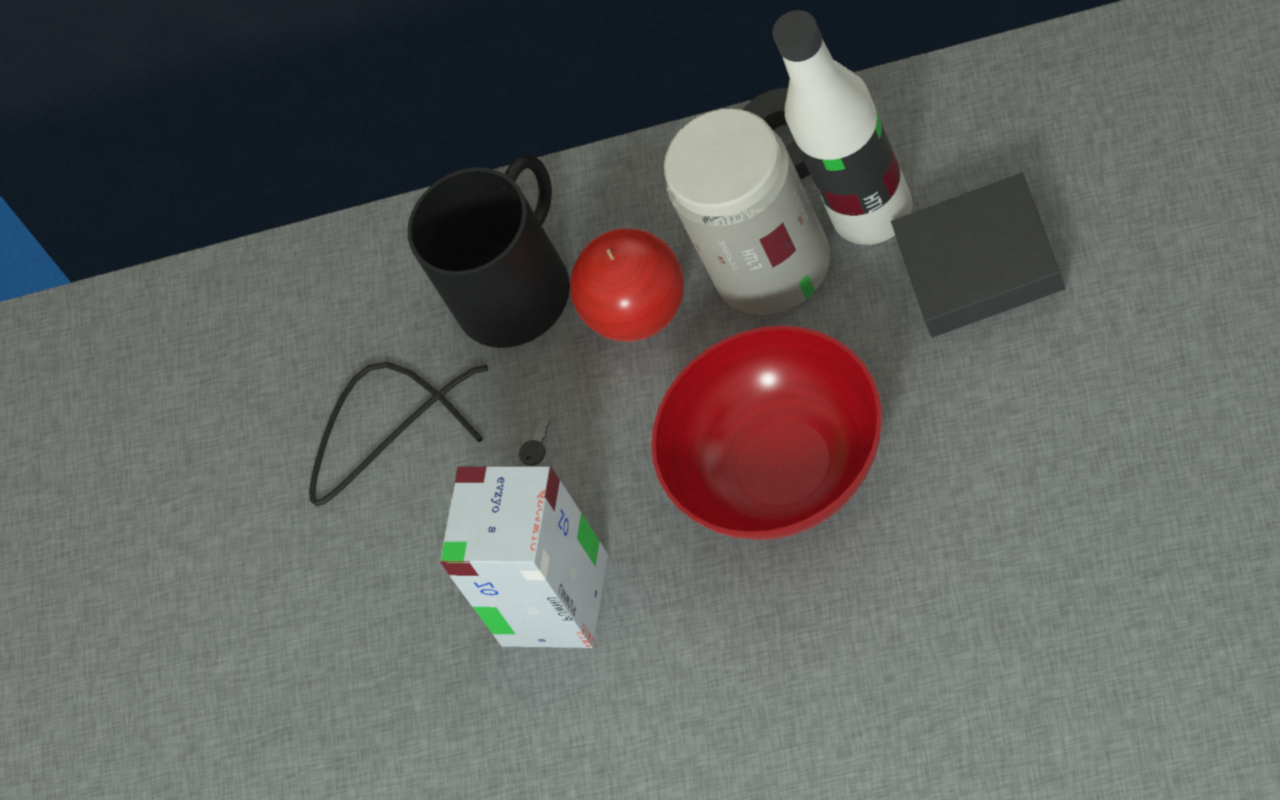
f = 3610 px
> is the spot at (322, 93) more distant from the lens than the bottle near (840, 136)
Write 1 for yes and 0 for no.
1
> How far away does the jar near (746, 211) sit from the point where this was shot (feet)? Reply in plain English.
It's roughly 8.1 feet from the lens.
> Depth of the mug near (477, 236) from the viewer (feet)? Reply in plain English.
The depth is 8.7 feet.
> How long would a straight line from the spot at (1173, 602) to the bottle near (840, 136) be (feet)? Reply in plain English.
It comes to 1.3 feet.
